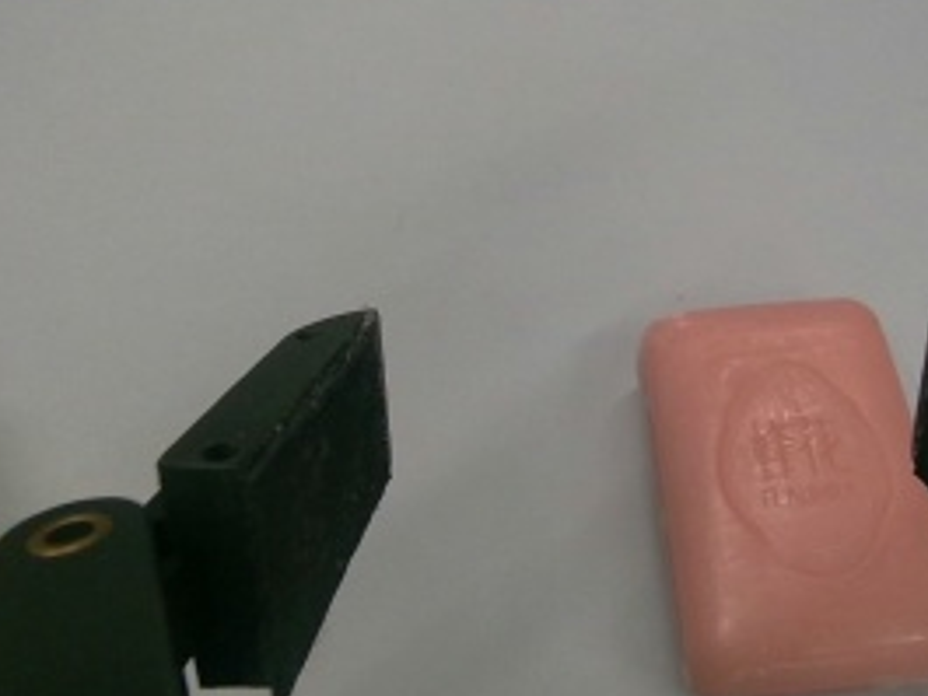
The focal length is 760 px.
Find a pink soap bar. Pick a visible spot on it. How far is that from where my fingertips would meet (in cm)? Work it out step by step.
Where the fingertips would meet: pixel (639, 362), depth ≈ 11.4 cm
Pink soap bar: pixel (817, 582), depth ≈ 13.5 cm
Ahead = object depth − fingertip depth = 13.5 − 11.4 = 2.1 cm
Right of the fingertips ≈ 3.4 cm
Down from the fingertips ≈ 4.1 cm
Distance = √(ahead² + right² + down²) = √(2.1² + 3.4² + 4.1²) = 5.7 cm
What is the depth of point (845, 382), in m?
0.15
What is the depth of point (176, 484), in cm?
6.5
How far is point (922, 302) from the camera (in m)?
0.20
